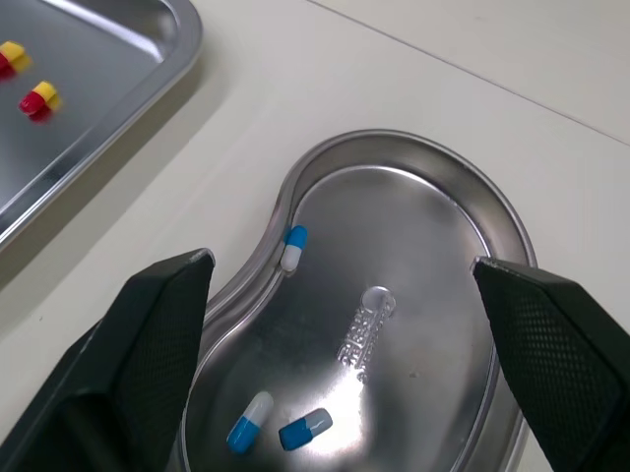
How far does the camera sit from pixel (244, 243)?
Approx. 17.2 centimeters
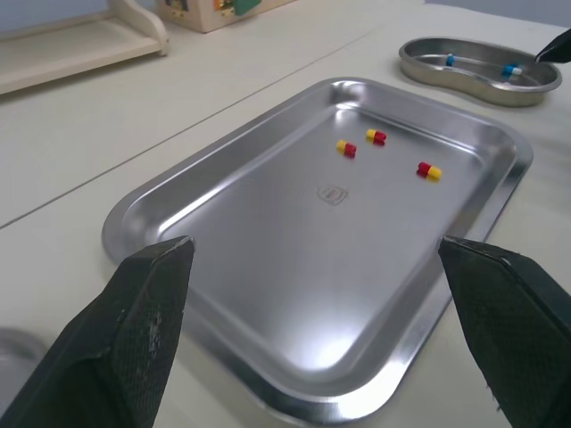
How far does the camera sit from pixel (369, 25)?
Approx. 56.5 centimeters
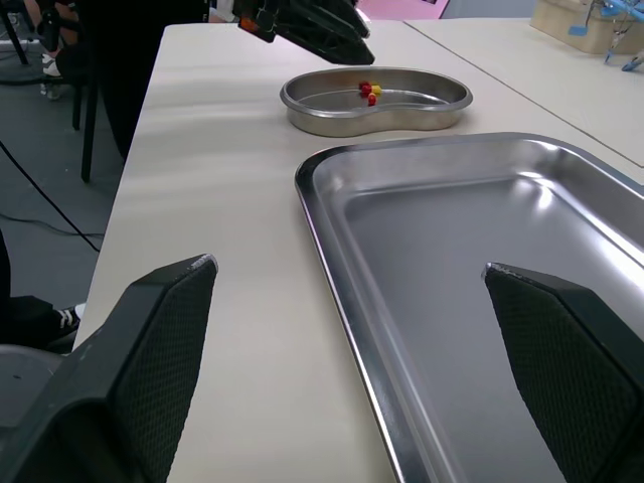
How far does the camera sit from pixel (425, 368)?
Approx. 16.7 centimeters
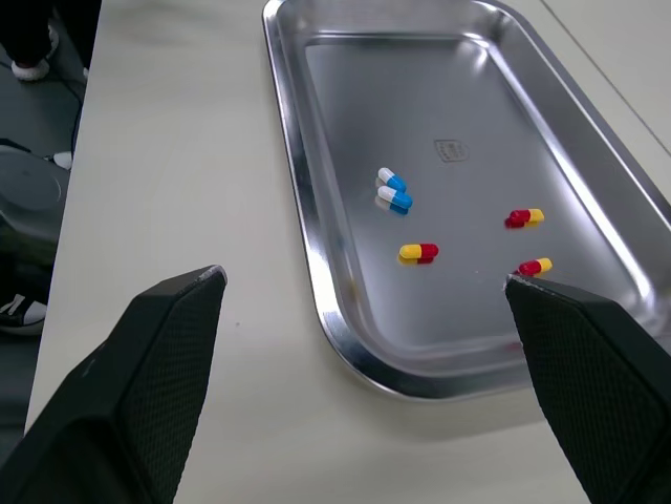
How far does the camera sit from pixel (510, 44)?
Approx. 32.4 centimeters
